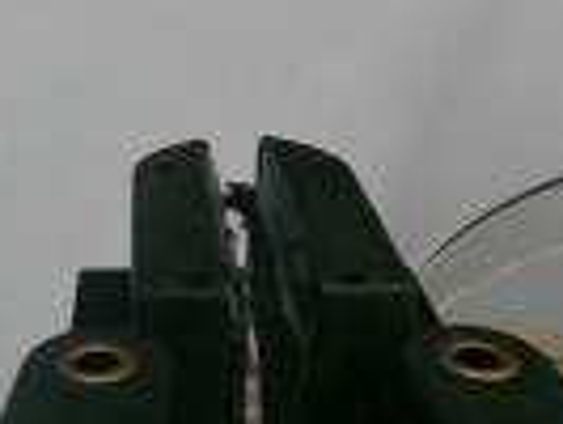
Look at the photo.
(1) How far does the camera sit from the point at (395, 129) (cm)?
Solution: ~33.8 cm.
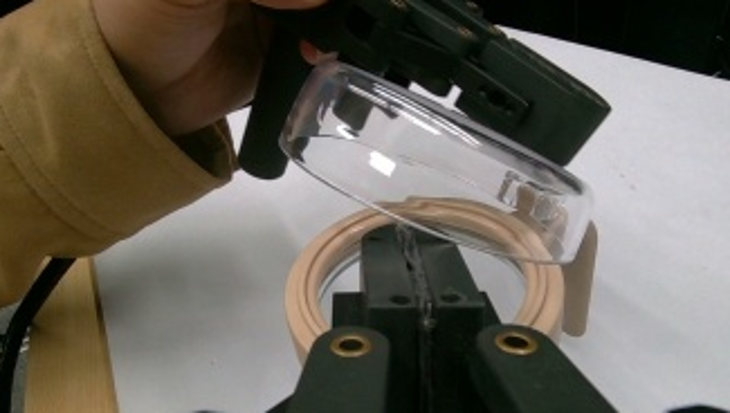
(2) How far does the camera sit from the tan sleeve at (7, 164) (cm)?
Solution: ~18.7 cm.
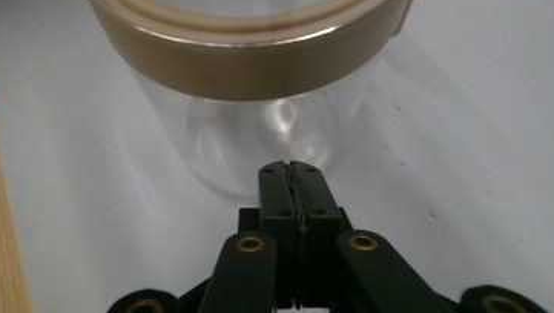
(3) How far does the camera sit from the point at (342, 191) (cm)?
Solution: ~14.6 cm.
